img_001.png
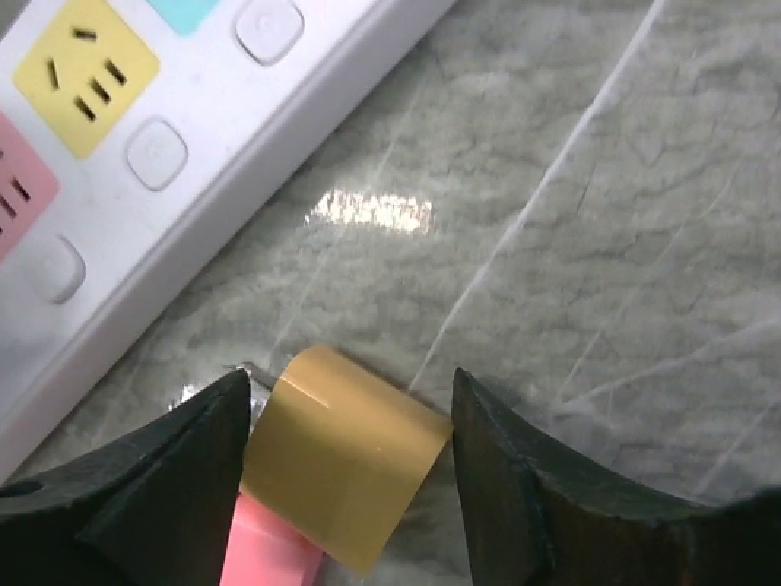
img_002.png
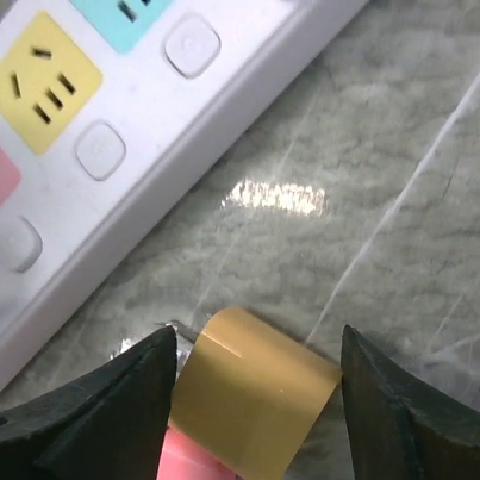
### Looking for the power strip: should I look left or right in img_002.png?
Left.

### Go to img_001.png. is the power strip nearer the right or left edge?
Left.

